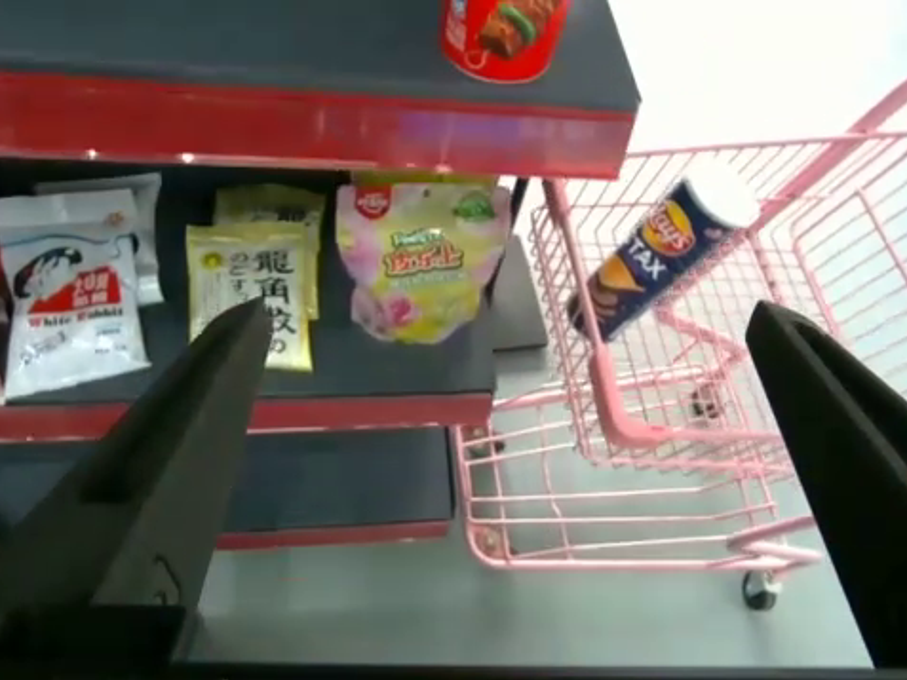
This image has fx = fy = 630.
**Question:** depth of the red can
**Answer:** approx. 30cm

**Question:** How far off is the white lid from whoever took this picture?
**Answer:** approx. 49cm

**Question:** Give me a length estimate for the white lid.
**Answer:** approx. 7cm

